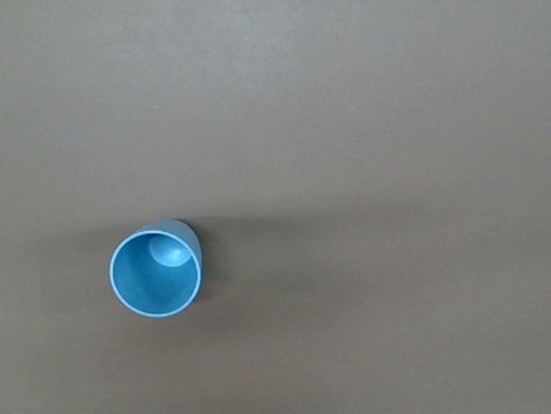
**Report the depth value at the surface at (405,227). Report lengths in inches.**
around 22.8in

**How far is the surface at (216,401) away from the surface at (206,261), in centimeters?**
around 16.5cm

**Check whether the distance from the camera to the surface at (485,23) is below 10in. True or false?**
false

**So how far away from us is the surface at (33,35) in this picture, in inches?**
around 20.4in

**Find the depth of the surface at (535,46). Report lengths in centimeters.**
around 54.4cm

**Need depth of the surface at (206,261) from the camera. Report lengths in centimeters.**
around 57.7cm

